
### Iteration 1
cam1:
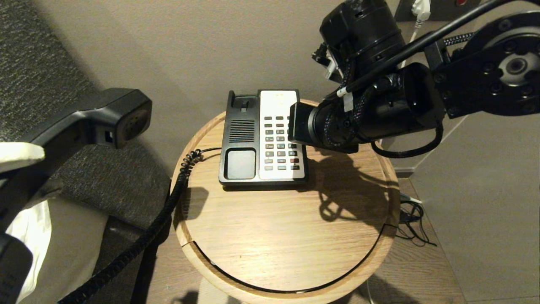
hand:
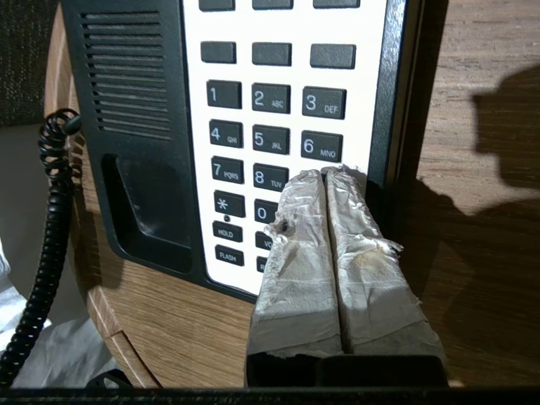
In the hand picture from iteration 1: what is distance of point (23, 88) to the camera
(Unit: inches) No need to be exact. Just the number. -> 19
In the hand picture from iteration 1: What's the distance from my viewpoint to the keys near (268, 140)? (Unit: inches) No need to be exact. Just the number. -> 5

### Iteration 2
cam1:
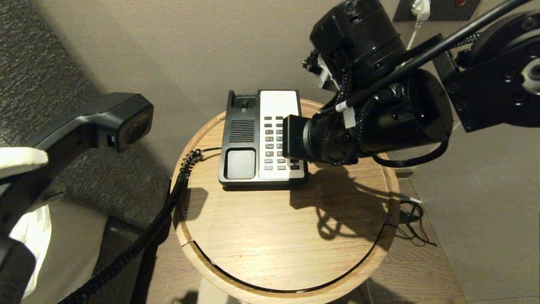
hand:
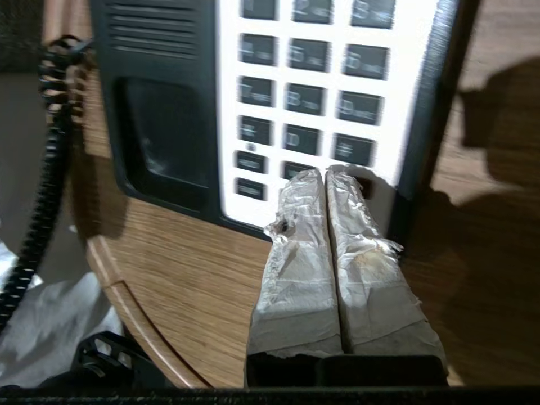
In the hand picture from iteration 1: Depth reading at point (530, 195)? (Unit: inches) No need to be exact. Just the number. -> 5

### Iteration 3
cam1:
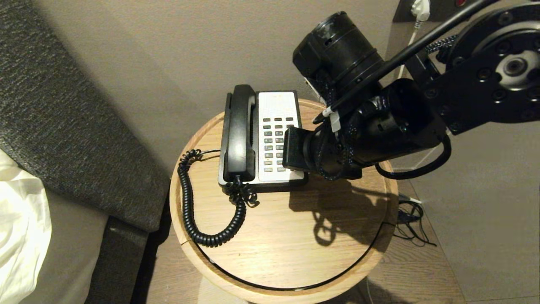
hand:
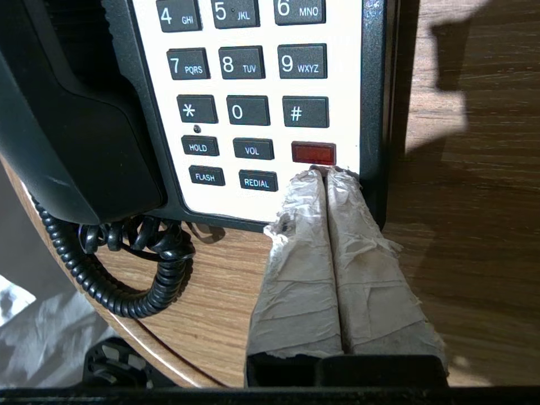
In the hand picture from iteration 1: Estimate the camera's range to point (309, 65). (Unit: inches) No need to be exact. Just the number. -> 5
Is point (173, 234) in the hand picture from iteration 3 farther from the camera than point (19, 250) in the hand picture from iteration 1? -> no
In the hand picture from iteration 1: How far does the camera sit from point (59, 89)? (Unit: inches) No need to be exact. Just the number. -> 9
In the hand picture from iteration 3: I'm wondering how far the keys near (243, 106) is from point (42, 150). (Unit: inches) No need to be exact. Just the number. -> 3
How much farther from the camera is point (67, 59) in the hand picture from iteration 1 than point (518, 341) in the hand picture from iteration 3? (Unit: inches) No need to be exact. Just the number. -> 3
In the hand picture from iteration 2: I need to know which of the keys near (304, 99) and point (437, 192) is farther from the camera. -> point (437, 192)
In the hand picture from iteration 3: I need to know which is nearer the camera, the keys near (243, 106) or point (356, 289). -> point (356, 289)
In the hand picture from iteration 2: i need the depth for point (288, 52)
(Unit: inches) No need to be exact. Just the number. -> 5
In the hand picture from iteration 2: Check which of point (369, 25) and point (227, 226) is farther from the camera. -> point (227, 226)
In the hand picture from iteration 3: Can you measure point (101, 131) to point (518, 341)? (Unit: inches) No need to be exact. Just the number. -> 8
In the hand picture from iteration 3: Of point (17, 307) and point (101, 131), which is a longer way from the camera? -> point (17, 307)
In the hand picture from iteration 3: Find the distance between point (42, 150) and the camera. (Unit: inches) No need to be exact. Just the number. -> 5
